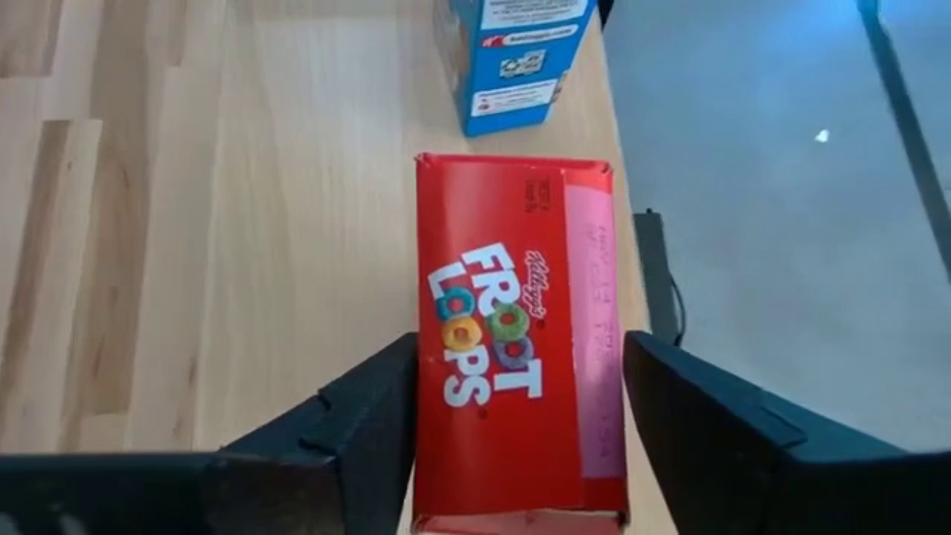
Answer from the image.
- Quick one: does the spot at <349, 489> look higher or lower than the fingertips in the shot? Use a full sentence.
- The spot at <349, 489> is lower in the shot.
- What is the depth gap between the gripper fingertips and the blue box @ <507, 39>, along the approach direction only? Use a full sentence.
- Along the tool axis, the blue box @ <507, 39> sits beyond the tool tip by 9.2 centimeters.
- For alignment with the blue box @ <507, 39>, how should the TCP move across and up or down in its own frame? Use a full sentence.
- Lining up the fingers on the blue box @ <507, 39> means moving them 0.3 centimeters to the left and 7.2 centimeters up.
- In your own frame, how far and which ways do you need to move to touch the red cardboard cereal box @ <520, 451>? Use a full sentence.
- The hand-frame displacement from the fingertips to the red cardboard cereal box @ <520, 451> is 0.4 centimeters to the left, 0.2 centimeters down and 3.0 centimeters back.
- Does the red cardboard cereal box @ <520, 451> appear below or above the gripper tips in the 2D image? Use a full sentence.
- In the 2D image, the red cardboard cereal box @ <520, 451> is below the gripper tips.
